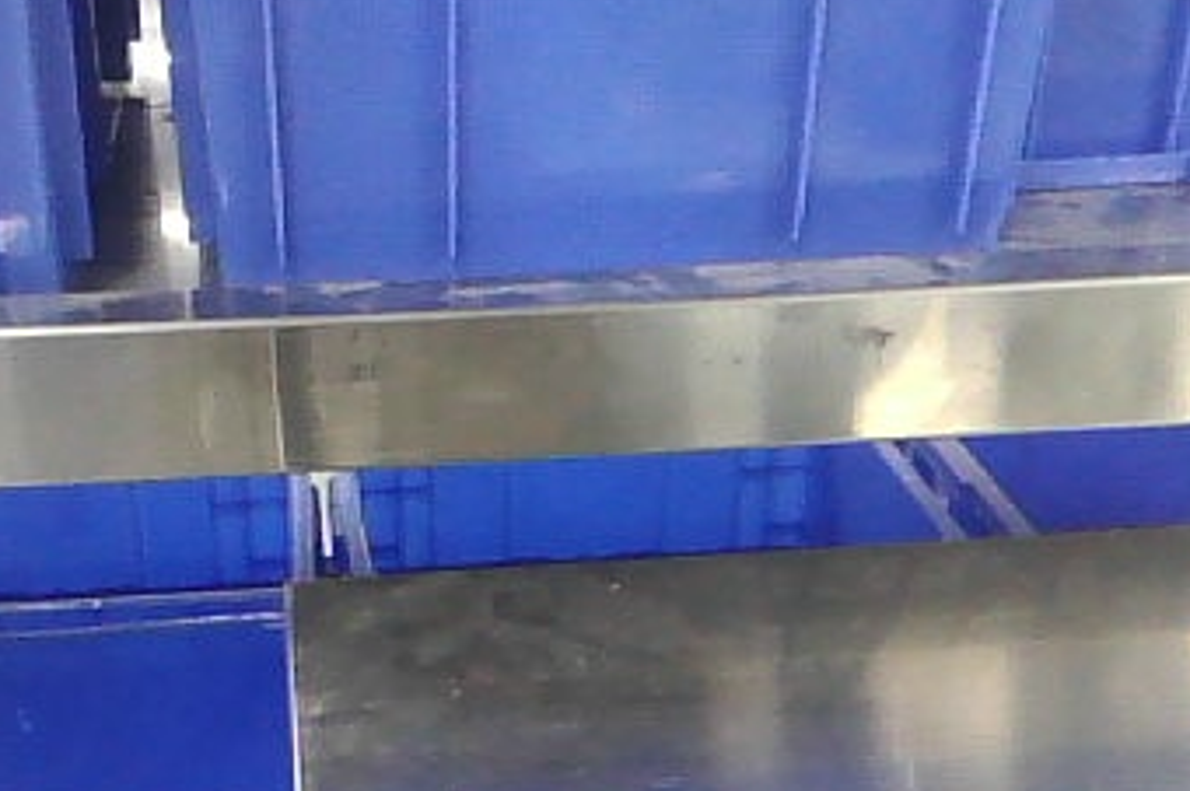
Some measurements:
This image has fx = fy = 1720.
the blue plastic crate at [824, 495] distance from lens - 131.5 centimetres
